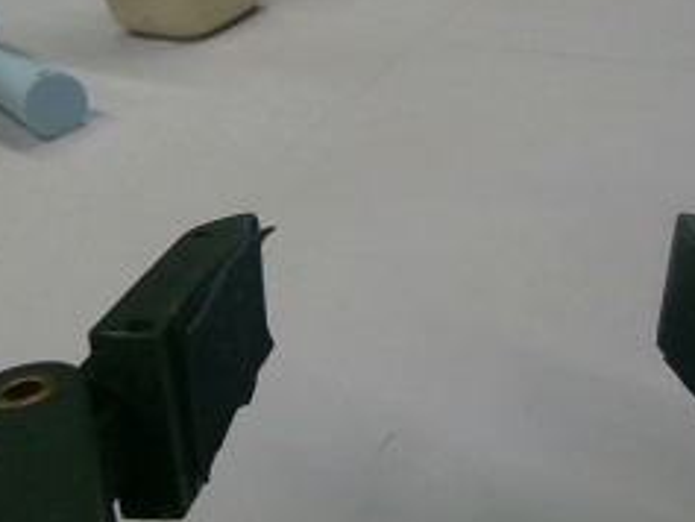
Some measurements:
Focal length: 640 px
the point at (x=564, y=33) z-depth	13.0 inches
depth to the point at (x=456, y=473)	5.8 inches
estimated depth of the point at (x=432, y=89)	11.8 inches
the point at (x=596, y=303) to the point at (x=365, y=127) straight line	5.4 inches
